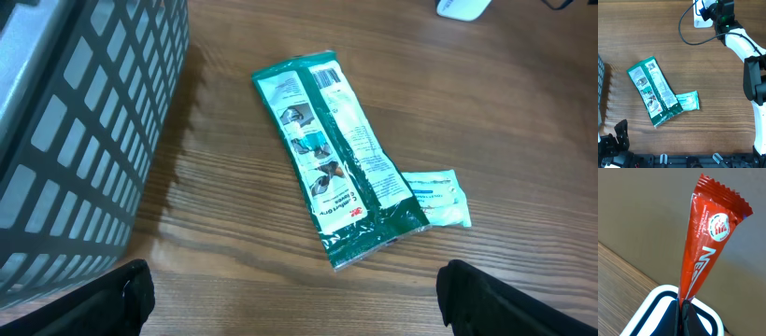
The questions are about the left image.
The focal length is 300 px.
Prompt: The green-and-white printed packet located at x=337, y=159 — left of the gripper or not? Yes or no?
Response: No

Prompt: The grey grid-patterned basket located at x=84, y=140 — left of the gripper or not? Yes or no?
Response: Yes

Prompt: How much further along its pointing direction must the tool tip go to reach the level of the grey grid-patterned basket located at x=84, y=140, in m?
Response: 0.112 m

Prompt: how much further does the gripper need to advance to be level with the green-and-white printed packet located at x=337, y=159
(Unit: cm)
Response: 29.3 cm

